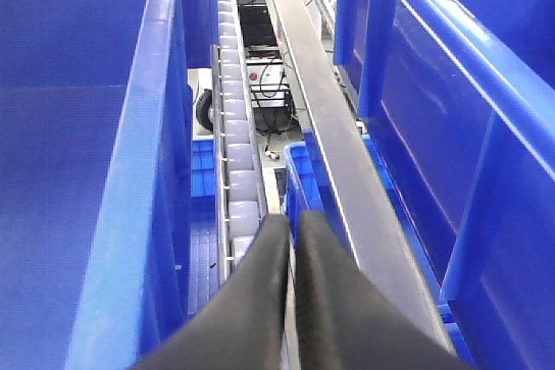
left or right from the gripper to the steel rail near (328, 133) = right
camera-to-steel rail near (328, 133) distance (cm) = 36.8
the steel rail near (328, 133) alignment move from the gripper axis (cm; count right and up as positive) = 2.8, -7.2
